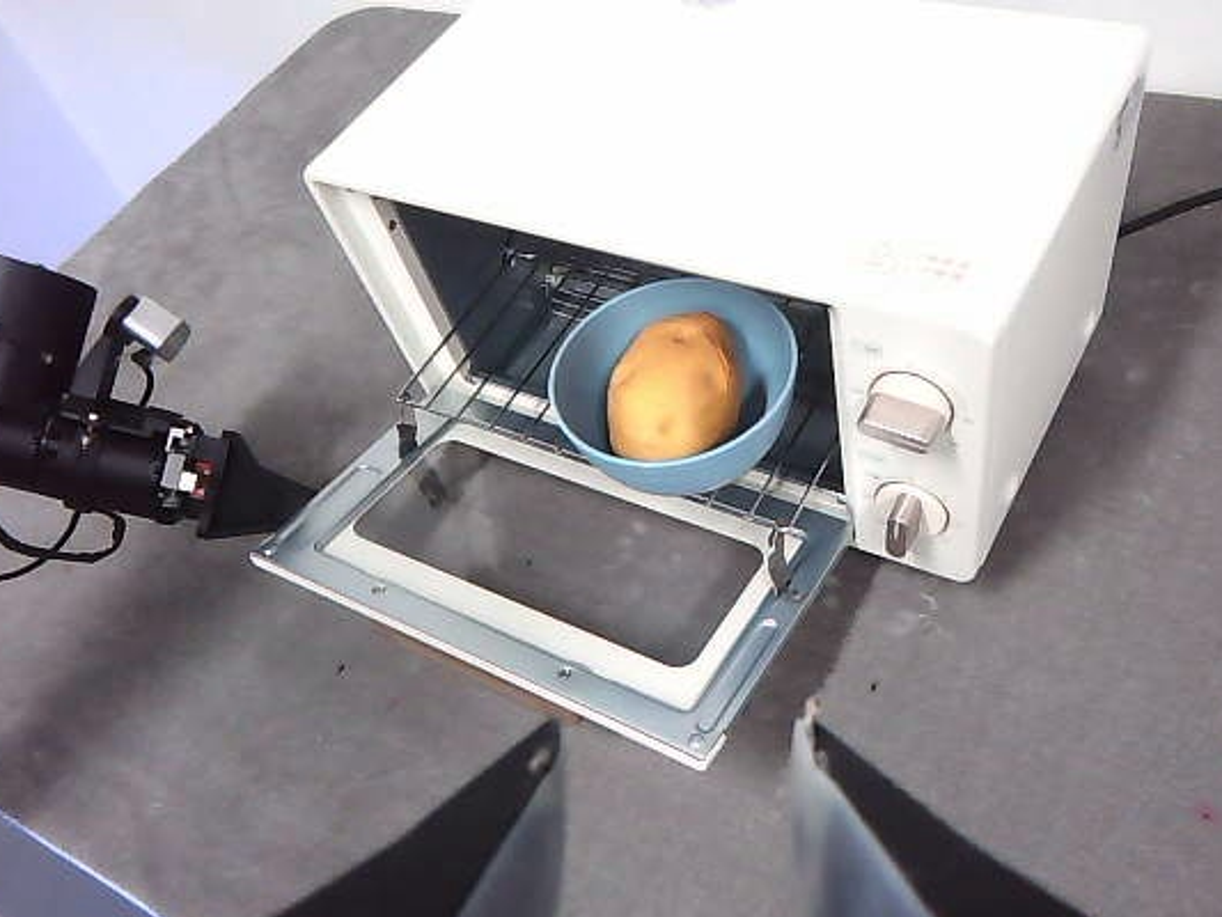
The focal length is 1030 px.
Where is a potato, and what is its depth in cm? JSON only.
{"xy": [675, 390], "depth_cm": 47.9}
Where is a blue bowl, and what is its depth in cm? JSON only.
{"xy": [583, 365], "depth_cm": 51.4}
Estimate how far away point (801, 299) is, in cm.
42.1
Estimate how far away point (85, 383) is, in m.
0.53
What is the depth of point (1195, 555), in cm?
53.7
